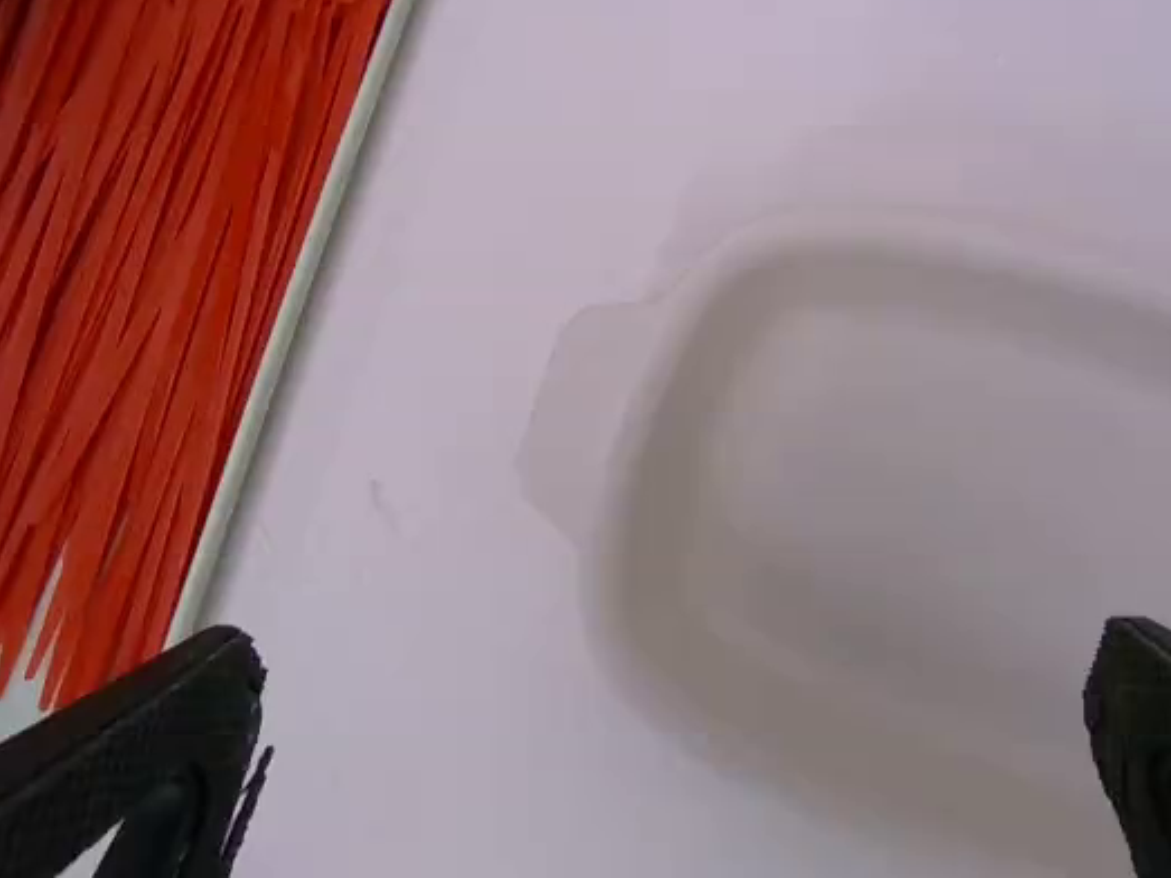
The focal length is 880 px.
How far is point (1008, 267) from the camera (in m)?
0.213
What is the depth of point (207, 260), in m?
0.280
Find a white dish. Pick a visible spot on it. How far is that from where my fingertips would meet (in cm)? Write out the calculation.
Where the fingertips would meet: at (680, 672), depth ≈ 9.5 cm
White dish: at (863, 473), depth ≈ 24.4 cm
Forward = object depth - fingertip depth = 24.4 - 9.5 = 14.9 cm
Right of the fingertips ≈ 5.2 cm
Down from the fingertips ≈ -0.1 cm
Distance = √(forward² + right² + down²) = √(14.9² + 5.2² + (-0.1)²) = 15.8 cm
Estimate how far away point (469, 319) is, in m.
0.273
